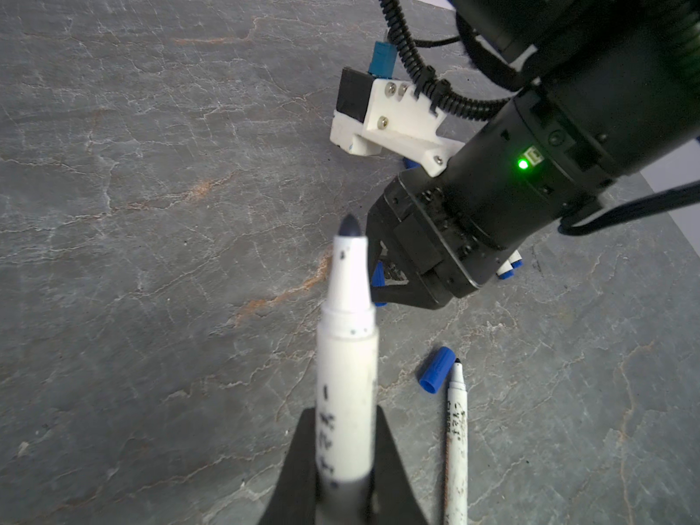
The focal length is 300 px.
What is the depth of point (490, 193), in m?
0.139
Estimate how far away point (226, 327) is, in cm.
20.1
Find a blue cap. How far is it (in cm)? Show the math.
Location: (439, 369)
Opposite edges: (425, 390), (451, 350)
Span in the image = sqrt((451 - 425)^2 + (390 - 350)^2) = 48 px
Actual span: about 3.5 cm
Depth = focal length * actual span / span in the image = 300 * 3.5 / 48 = 21.9 cm
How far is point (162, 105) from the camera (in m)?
0.257
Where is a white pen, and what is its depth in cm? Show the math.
Location: (348, 332)
Opposite edges: (317, 368), (376, 370)
Span in the image = sqrt((376 - 317)^2 + (370 - 368)^2) = 59 px
Actual span: about 1.3 cm
Depth = focal length * actual span / span in the image = 300 * 1.3 / 59 = 6.6 cm
